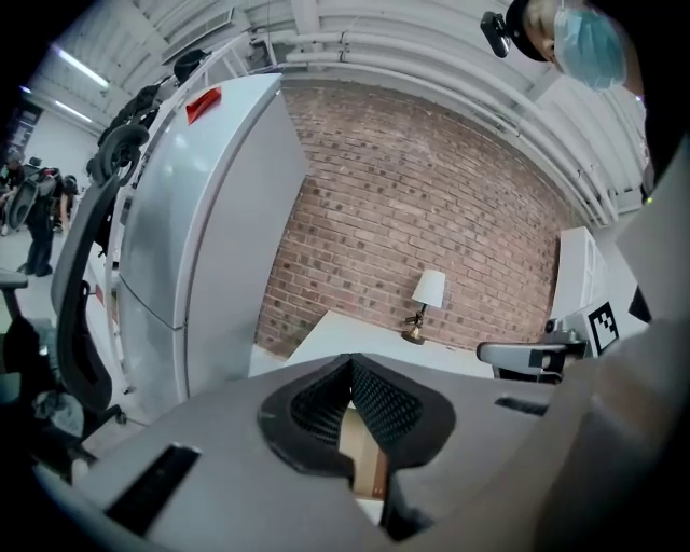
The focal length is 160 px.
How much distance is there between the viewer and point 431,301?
74.5cm

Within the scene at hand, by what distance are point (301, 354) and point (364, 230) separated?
72.8 cm

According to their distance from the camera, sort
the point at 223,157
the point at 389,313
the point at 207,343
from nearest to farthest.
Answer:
1. the point at 223,157
2. the point at 207,343
3. the point at 389,313

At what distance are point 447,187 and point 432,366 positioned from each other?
3.429 ft

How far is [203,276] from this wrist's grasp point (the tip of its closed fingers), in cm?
54.1

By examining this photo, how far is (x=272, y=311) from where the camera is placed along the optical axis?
3.053ft

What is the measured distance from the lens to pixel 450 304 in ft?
2.919

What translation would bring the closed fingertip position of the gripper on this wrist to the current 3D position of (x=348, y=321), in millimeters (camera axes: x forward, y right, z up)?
(715, 1, -191)

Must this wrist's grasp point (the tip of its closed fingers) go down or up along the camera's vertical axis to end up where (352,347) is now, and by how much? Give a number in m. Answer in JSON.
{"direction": "down", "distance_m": 0.200}

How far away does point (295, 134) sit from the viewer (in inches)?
22.72

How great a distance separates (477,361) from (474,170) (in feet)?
4.163

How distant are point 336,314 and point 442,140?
55.60 inches

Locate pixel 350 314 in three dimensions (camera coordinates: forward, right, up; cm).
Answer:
(91.2, 2.2, -22.6)

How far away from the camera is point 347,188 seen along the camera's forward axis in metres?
0.910

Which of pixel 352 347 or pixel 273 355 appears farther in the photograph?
pixel 273 355

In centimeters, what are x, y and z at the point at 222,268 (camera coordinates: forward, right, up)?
(48.6, -43.3, 2.1)

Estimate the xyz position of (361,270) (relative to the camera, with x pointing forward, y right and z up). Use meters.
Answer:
(0.909, 0.082, 0.027)

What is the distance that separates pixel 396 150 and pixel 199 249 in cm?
118.0

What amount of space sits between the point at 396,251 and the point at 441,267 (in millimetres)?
297

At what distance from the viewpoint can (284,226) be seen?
84.5cm

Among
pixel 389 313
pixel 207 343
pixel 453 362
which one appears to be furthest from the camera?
pixel 389 313

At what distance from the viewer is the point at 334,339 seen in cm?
56.0

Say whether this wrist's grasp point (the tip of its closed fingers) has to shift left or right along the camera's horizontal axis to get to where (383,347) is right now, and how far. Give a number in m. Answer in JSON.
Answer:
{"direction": "right", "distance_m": 0.140}

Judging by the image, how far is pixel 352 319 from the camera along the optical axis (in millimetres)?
879

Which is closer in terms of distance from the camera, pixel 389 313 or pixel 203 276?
pixel 203 276

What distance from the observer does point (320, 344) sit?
485 mm

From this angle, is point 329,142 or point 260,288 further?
point 329,142
